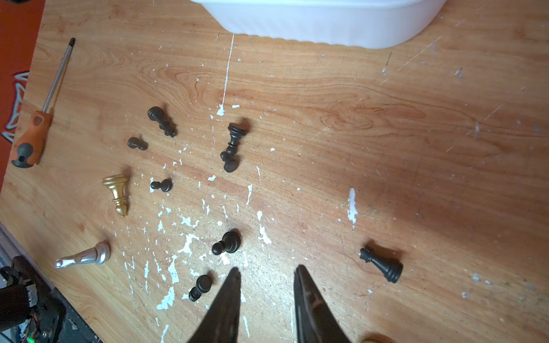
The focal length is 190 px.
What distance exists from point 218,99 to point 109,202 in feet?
0.778

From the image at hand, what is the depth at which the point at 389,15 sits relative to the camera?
0.405 feet

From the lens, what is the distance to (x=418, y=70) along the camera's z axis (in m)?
0.161

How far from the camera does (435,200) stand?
0.150 metres

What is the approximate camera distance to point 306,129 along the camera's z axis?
0.193 meters

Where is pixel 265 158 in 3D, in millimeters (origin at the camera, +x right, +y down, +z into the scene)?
(-3, -9, 207)

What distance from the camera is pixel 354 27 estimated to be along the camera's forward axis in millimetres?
146

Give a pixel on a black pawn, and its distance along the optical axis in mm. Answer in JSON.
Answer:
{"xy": [226, 246], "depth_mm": 197}

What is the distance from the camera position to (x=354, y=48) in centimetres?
18.2

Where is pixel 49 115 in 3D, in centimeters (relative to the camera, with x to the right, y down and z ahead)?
(-44.4, -9.7, 38.9)

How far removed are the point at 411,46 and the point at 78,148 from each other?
0.503m

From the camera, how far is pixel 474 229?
140 millimetres

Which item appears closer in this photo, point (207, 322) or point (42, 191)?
point (207, 322)

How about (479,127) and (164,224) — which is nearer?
(479,127)

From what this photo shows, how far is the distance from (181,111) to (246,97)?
9.7cm

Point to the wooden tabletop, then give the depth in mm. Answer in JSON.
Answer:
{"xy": [386, 133], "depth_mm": 166}

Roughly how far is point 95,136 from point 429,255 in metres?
0.473

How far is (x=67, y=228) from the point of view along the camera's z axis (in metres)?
0.340

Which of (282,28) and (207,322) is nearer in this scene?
(207,322)
